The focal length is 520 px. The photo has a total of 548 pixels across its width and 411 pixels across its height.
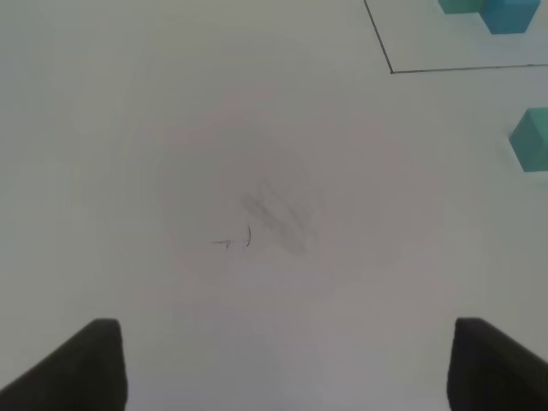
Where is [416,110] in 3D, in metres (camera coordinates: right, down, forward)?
(0.139, -0.099, 0.525)

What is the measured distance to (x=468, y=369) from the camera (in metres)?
0.112

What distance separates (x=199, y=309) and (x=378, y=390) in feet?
0.459

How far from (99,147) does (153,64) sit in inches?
4.64

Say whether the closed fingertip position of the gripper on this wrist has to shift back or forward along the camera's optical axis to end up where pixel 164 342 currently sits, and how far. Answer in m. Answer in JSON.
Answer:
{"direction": "forward", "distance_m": 0.246}

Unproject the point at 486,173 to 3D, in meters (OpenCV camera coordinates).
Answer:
(0.193, -0.033, 0.486)

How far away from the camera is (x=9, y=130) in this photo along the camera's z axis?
468 mm

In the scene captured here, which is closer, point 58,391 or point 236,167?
point 58,391

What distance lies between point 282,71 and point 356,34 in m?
0.107

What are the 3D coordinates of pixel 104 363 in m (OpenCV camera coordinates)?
(-0.036, 0.032, 0.108)

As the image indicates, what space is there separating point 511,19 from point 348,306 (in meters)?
0.411

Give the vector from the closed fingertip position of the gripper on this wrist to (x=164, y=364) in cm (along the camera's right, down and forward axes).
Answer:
(-8.2, 7.7, 23.7)

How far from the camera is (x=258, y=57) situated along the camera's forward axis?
550 millimetres

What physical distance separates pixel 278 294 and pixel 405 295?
9.9 centimetres

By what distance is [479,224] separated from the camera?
1.480 feet

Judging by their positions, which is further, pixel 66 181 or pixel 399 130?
pixel 399 130

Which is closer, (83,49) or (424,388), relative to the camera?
(424,388)

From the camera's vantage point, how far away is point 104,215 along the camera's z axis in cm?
42.6

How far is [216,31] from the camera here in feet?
1.865

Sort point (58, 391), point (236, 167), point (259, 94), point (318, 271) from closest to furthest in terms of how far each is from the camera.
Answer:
point (58, 391)
point (318, 271)
point (236, 167)
point (259, 94)

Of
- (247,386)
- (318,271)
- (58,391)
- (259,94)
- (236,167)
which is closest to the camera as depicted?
(58,391)

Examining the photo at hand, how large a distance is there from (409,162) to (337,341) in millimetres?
192

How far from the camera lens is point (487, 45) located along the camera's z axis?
0.594m

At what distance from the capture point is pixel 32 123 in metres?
0.475

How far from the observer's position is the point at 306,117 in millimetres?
507

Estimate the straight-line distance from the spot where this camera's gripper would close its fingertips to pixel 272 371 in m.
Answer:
0.254

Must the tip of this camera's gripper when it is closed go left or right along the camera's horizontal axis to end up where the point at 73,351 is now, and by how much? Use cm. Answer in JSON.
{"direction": "left", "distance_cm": 4.3}
